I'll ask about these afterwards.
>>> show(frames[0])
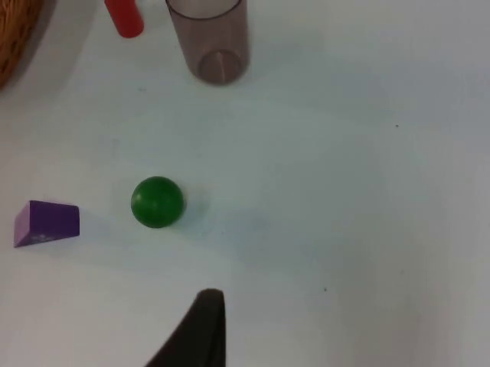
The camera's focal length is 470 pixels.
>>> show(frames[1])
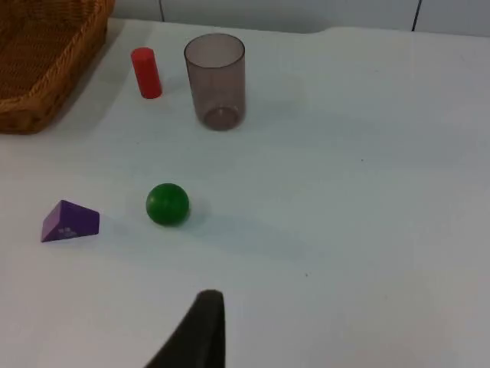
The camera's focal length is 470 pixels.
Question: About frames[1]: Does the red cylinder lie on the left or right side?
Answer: left

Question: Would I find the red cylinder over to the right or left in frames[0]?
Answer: left

